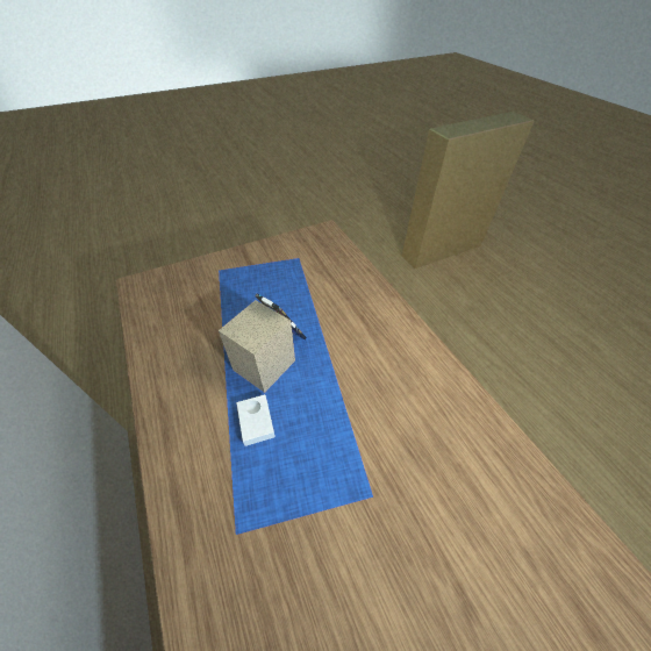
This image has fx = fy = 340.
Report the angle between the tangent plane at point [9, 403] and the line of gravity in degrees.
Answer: 0°
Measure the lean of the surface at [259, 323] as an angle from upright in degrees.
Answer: 90°
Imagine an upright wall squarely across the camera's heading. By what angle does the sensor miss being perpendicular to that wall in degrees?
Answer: 40°
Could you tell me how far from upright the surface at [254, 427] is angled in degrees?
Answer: 90°
